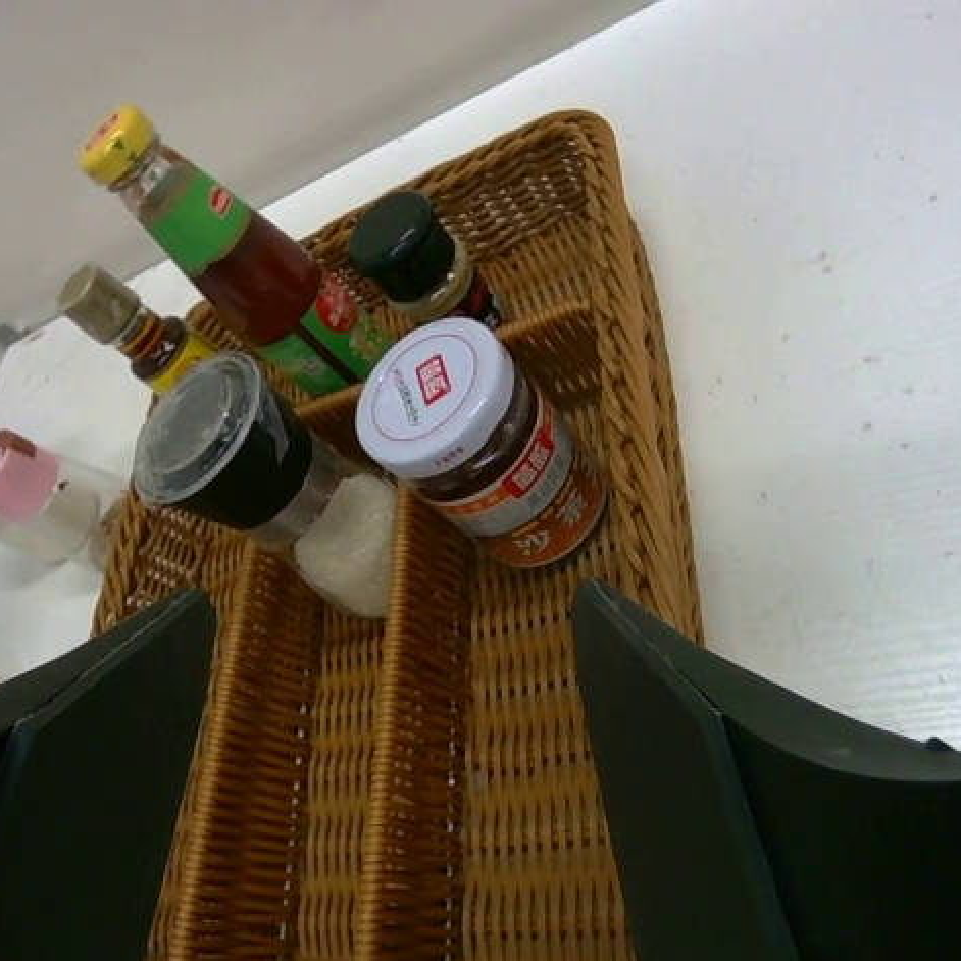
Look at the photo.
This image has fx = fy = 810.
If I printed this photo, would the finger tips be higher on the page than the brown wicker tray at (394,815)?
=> Yes.
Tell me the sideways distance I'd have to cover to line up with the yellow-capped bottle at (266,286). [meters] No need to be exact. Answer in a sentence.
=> To line the gripper up with the yellow-capped bottle at (266,286), it needs to move 0.06 m to the left.
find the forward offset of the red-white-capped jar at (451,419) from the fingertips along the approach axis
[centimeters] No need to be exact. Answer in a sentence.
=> Measured along the approach axis, the fingertips are short of the red-white-capped jar at (451,419) by 11 cm.
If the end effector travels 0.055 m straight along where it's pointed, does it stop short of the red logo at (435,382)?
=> yes
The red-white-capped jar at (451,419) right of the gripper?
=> yes
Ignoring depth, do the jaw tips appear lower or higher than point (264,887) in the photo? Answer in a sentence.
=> In the photo, the jaw tips appear higher than point (264,887).
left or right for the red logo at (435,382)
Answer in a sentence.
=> To center on the red logo at (435,382), the arm must translate right.
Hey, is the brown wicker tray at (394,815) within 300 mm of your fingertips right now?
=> yes
